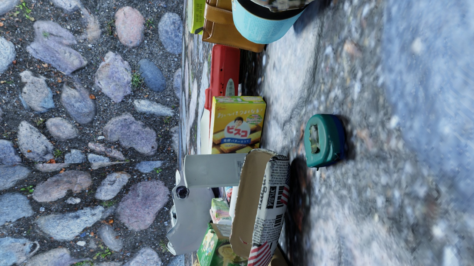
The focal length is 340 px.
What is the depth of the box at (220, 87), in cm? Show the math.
Opposite edges: (216, 44), (209, 124)
Actual size ≈ 16.2 cm
Apparent size = √((216 - 209)² + (124 - 44)²) = 80 px
Depth = focal length · actual size / apparent size = 340 · 16.2 / 80 = 68.8 cm
